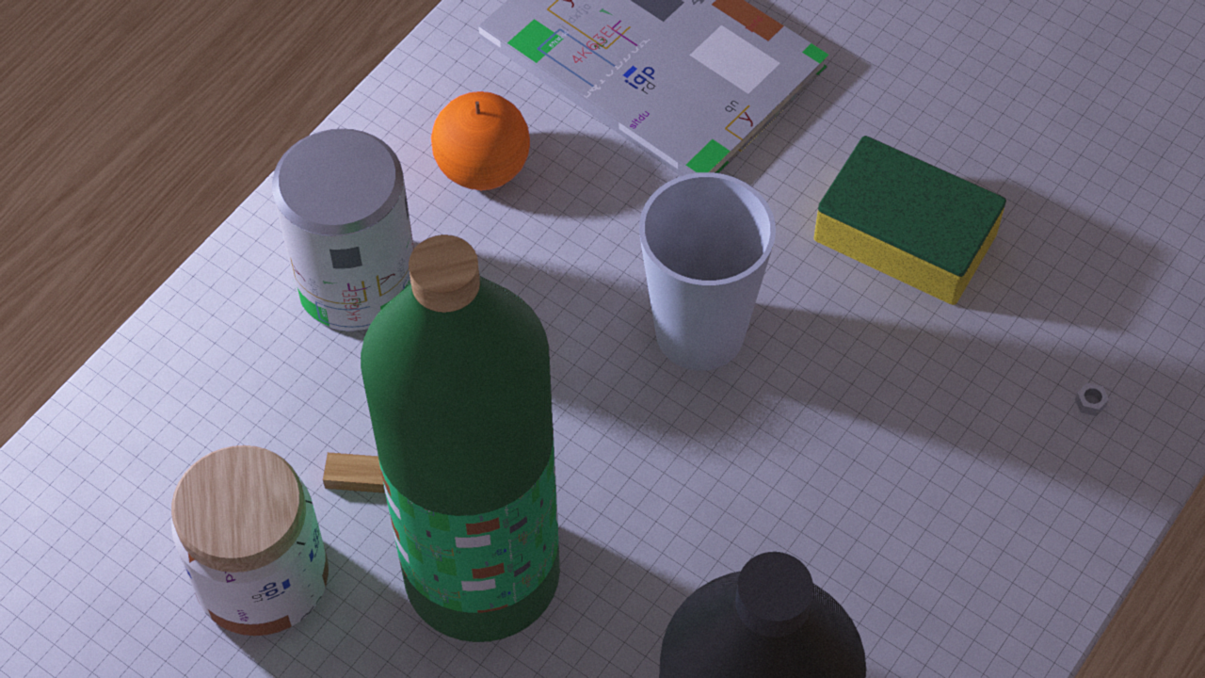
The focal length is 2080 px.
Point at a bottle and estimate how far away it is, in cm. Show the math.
Position in the image: (465, 444)
Edge pixels: (376, 442), (552, 433)
Size in pixels = sqrt((552 - 376)^2 + (442 - 433)^2) = 176 px
Real size: about 8.5 cm
Distance = focal length * real size / size in pixels = 2080 * 8.5 / 176 = 100.5 cm
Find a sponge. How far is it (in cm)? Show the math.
Position in the image: (908, 219)
Edge pixels: (832, 183), (985, 254)
Size in pixels = sqrt((985 - 832)^2 + (254 - 183)^2) = 169 px
Real size: about 10.1 cm
Distance = focal length * real size / size in pixels = 2080 * 10.1 / 169 = 124.3 cm
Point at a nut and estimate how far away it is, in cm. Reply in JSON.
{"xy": [1093, 392], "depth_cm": 121.9}
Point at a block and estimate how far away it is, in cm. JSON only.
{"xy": [353, 473], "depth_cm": 118.5}
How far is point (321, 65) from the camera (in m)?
2.404
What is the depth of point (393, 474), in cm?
100.5
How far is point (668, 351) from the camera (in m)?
1.227
